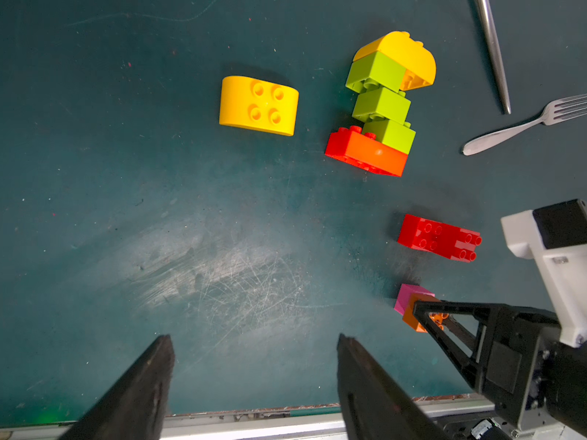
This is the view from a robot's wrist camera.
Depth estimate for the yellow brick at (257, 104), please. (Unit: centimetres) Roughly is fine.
roughly 18cm
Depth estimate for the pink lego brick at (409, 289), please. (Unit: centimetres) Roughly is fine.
roughly 28cm
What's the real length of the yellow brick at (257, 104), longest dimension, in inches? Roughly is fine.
roughly 2in
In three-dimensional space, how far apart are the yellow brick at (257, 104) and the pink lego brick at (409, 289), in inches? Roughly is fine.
roughly 10in
